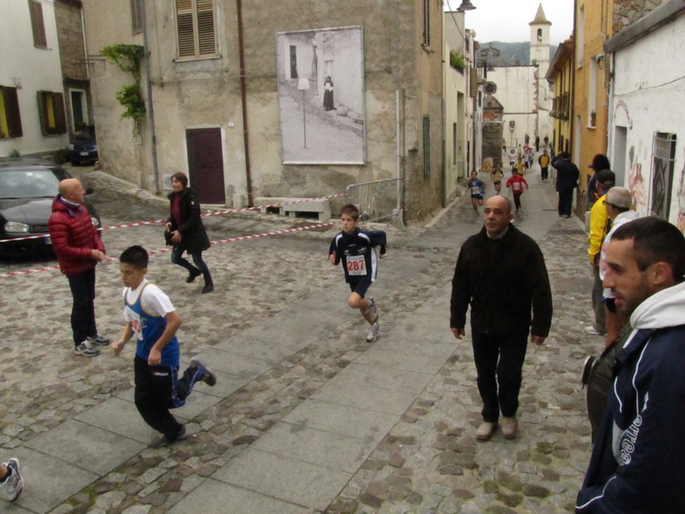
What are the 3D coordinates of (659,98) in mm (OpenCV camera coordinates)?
(4373, -2178, 8695)

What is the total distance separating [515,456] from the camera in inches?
176

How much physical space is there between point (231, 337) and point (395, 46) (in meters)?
9.77

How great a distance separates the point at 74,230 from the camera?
6.45 metres

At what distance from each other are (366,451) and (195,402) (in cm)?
174

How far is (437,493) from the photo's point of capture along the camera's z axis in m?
4.05

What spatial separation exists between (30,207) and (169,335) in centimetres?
809

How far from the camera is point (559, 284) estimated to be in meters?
9.52

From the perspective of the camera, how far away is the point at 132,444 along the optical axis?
15.8ft

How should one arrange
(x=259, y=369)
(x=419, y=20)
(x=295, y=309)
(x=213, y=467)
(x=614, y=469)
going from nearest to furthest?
(x=614, y=469) < (x=213, y=467) < (x=259, y=369) < (x=295, y=309) < (x=419, y=20)

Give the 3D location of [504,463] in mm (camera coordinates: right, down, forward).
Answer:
(1129, 1433, 4391)

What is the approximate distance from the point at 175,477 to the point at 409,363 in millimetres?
2744

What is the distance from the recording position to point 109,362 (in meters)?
6.45

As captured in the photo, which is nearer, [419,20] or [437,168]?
[419,20]

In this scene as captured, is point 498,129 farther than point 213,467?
Yes

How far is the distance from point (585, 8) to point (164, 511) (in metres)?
17.5

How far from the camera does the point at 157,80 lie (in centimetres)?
1716

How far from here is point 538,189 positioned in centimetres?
2834

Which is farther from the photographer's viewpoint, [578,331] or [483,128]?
[483,128]

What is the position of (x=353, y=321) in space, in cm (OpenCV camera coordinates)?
(13, 81, 786)

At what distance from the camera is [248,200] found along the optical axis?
1670 cm

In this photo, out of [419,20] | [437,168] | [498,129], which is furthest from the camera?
[498,129]

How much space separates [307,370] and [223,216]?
1057 centimetres
